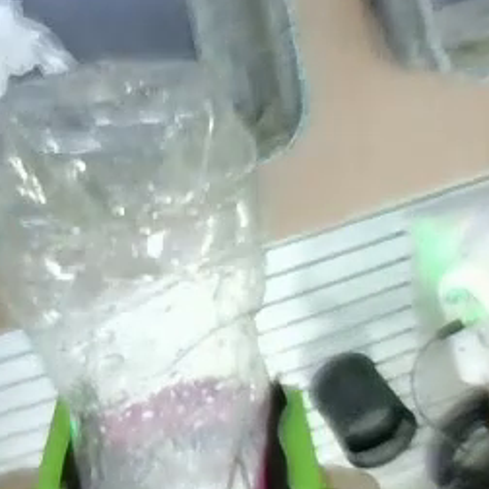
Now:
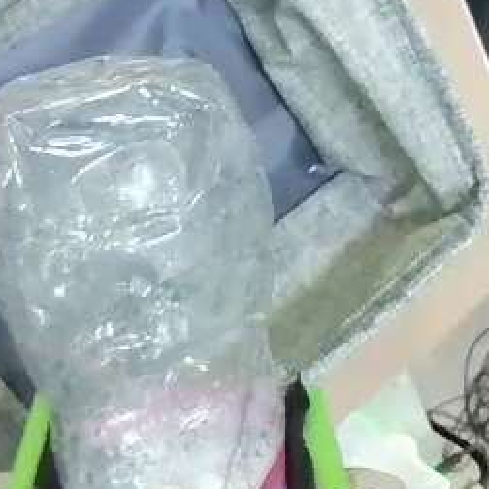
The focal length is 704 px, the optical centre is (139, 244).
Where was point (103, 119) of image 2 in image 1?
moved
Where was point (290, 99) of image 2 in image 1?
out of view
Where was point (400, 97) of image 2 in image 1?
out of view
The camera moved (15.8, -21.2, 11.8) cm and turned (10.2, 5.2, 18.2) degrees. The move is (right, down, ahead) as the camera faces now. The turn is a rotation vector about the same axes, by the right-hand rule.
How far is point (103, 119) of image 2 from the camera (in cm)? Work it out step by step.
Match in image 1: it moved, so can't triangulate
Depth ≈ 10.3 cm
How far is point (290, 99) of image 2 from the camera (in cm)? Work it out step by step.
Match in image 1: out of view, so can't triangulate
Depth ≈ 36.7 cm
